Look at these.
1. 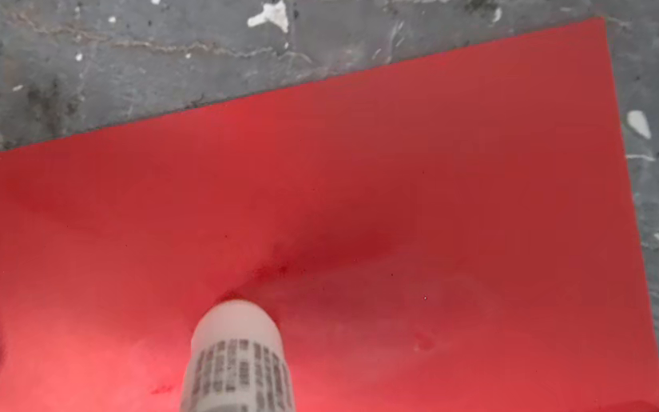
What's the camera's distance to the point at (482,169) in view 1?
16.1 centimeters
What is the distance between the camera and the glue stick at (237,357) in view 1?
11.4 centimeters
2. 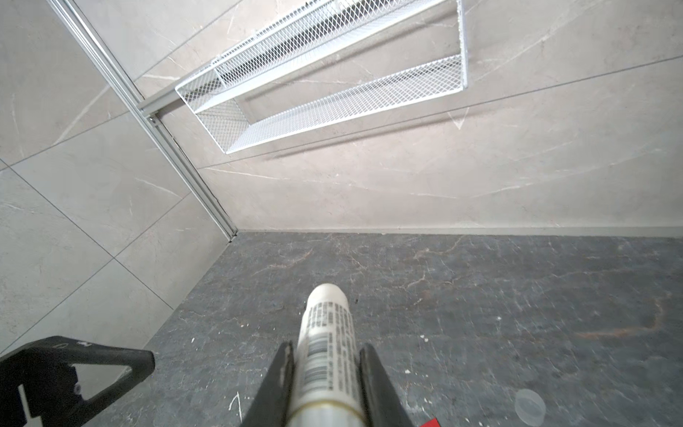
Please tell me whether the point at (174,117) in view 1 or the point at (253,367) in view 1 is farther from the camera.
the point at (174,117) in view 1
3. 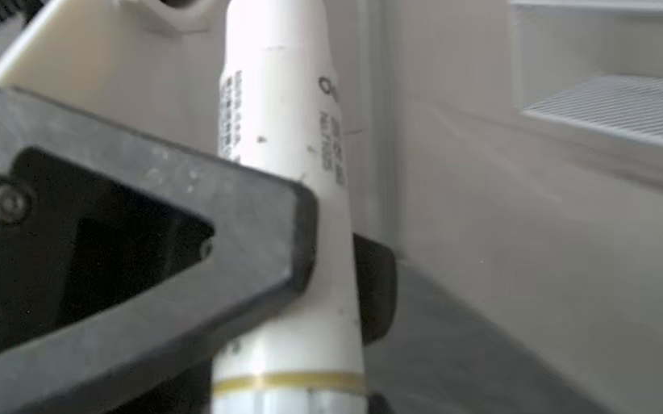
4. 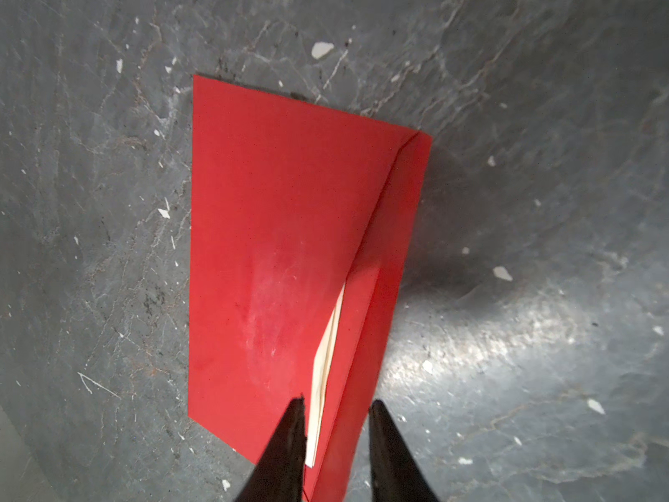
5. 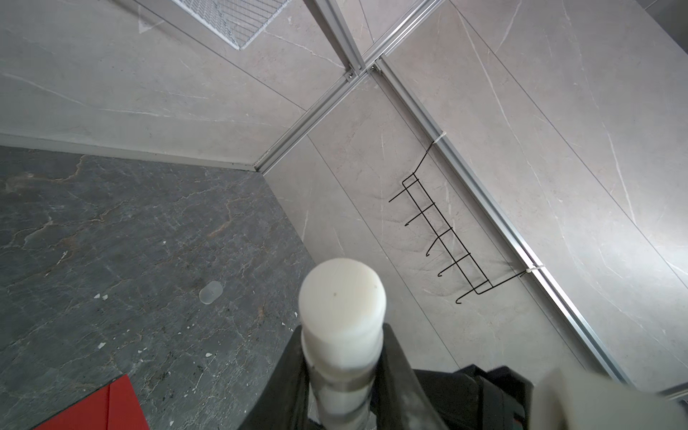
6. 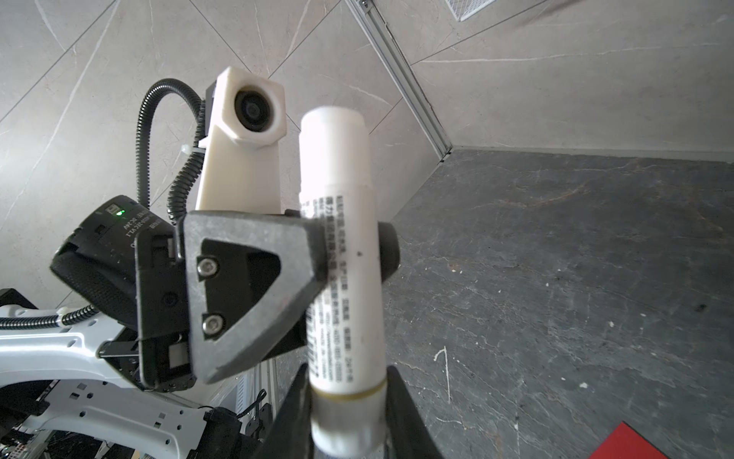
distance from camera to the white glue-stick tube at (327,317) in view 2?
10.6 centimeters
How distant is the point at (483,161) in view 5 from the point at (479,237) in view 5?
18.5 centimeters
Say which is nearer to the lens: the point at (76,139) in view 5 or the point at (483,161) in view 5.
the point at (76,139) in view 5
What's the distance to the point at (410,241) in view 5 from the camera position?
68.4 centimeters
